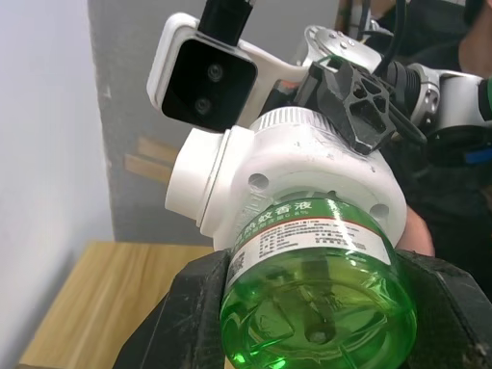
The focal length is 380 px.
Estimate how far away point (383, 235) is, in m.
0.090
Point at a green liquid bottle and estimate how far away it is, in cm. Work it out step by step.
Location: (318, 313)
Edges: (224, 297), (408, 297)
Size in pixels = 408 - 224 = 184 px
True size ~ 3.7 cm
Distance = focal length * true size / size in pixels = 380 * 3.7 / 184 = 7.6 cm
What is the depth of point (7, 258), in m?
0.354
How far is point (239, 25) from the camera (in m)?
0.171
